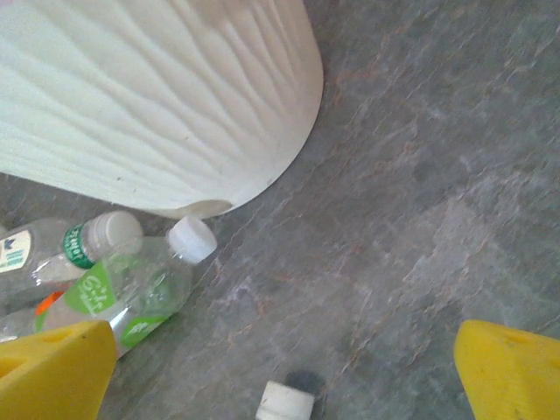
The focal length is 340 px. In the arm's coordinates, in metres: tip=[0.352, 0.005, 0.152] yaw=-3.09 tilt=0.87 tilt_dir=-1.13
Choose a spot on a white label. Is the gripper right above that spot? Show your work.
White label: at (16, 245)
Going straight down, the gripper lands at: (375, 330)
Error right in the image ≈ -0.274 m
Error up in the image ≈ 0.065 m
Image right, in the arm's axes = (cos(yaw), sin(yaw)) = (cos(-3.09), sin(-3.09)) = (-0.999, -0.052)
Image up, in the arm's axes = (-sin(yaw), cos(yaw)) = (0.052, -0.999)
Move = error right × image right + error up × image up = -0.274 × (-0.999, -0.052) + 0.065 × (0.052, -0.999) = (0.277, -0.051) m
New position = tip + move = (0.352, 0.005) + (0.277, -0.051) = (0.629, -0.046) m
Length of the move = √(0.277² + (-0.051)²) = 0.282 m
Lined up (within 0.02 m)? 0.282 ≥ 0.02, so no
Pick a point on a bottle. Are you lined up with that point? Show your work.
Bottle: at (136, 286)
Going straight down, the gripper lands at: (375, 330)
Error right in the image ≈ -0.144 m
Error up in the image ≈ 0.027 m
Image right, in the arm's axes = (cos(yaw), sin(yaw)) = (cos(-3.09), sin(-3.09)) = (-0.999, -0.052)
Image up, in the arm's axes = (-sin(yaw), cos(yaw)) = (0.052, -0.999)
Move = error right × image right + error up × image up = -0.144 × (-0.999, -0.052) + 0.027 × (0.052, -0.999) = (0.145, -0.019) m
New position = tip + move = (0.352, 0.005) + (0.145, -0.019) = (0.497, -0.014) m
Length of the move = √(0.145² + (-0.019)²) = 0.146 m
Lined up (within 0.02 m)? 0.146 ≥ 0.02, so no
